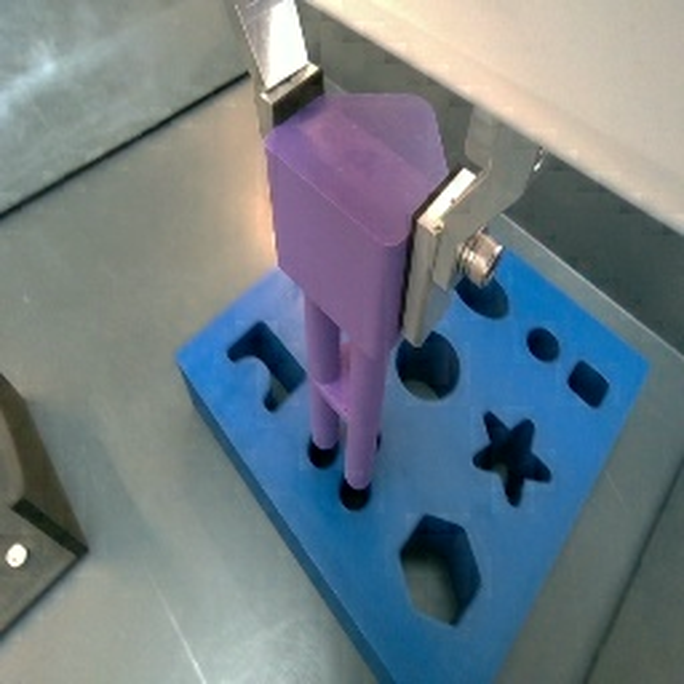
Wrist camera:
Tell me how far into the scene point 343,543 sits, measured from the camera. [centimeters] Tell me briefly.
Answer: The distance from the camera to point 343,543 is 22.3 cm.
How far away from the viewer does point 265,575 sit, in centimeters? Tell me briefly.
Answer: Measured from the camera, point 265,575 is 26.3 cm away.
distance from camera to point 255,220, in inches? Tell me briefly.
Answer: The camera sees point 255,220 at a depth of 16.1 in.
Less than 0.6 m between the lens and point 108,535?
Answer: Yes.
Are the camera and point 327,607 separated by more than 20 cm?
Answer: Yes.
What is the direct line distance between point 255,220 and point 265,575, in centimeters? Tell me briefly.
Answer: As the crow flies, point 255,220 to point 265,575 is 25.0 cm.
